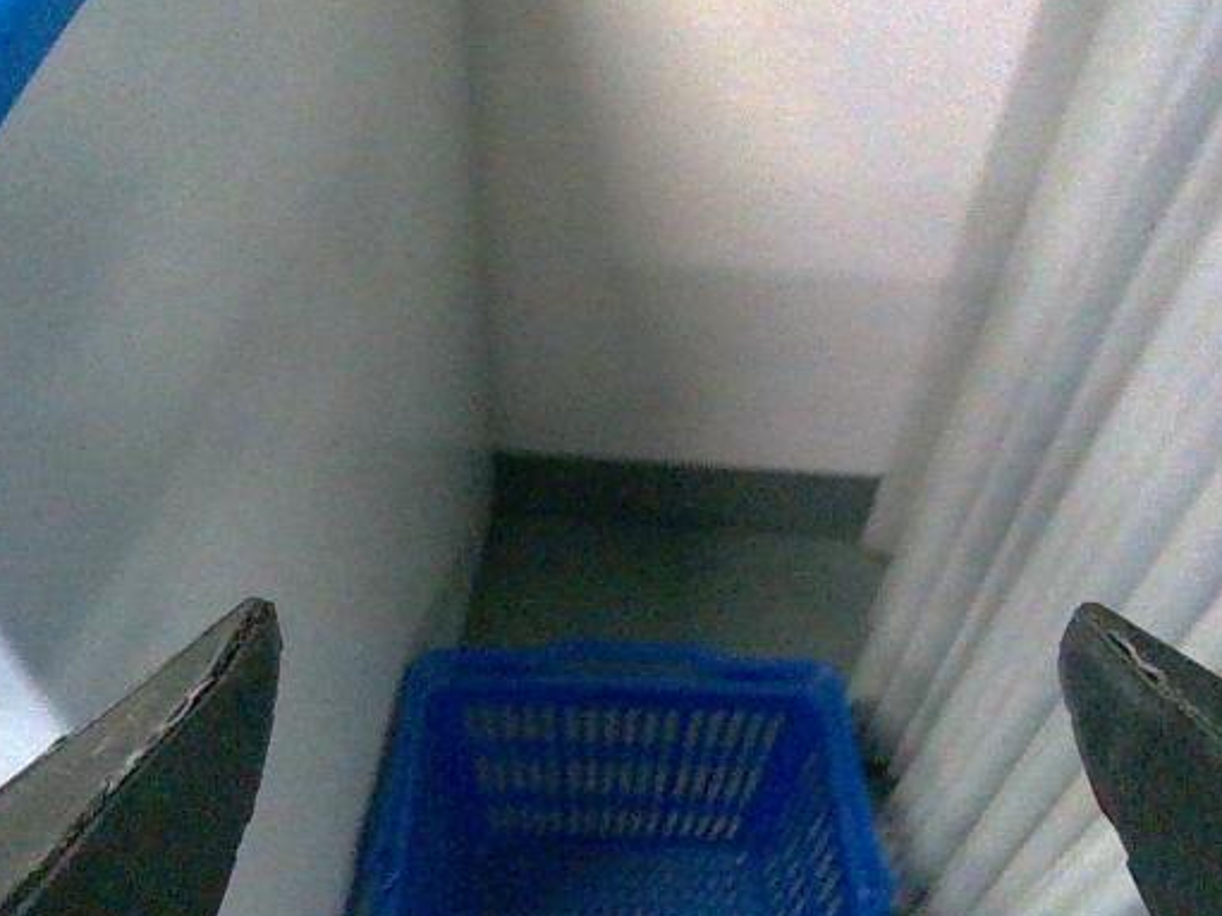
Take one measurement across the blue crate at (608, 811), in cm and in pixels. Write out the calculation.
True size ≈ 30.9 cm
Edges: (379, 814), (869, 814)
Size in pixels = 869 − 379 = 490 px
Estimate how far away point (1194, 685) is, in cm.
8.4
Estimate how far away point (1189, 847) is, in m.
0.082
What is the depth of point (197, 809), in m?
0.082
